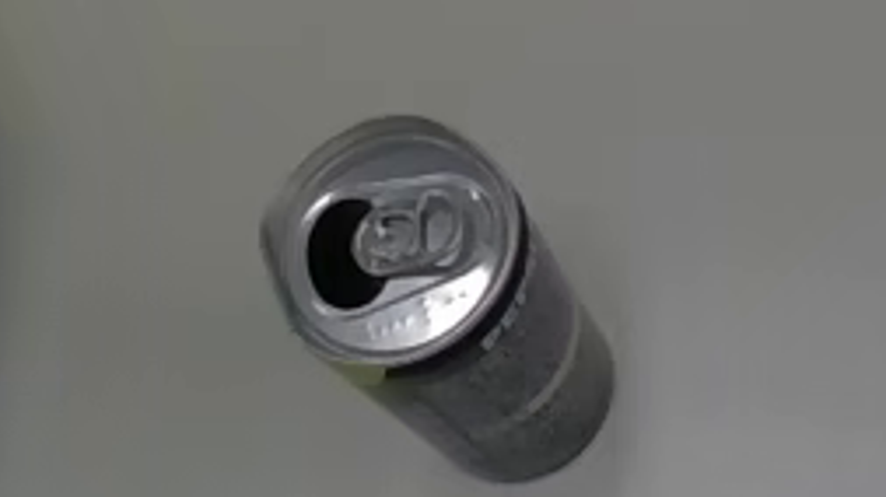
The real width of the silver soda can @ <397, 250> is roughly 5 cm.
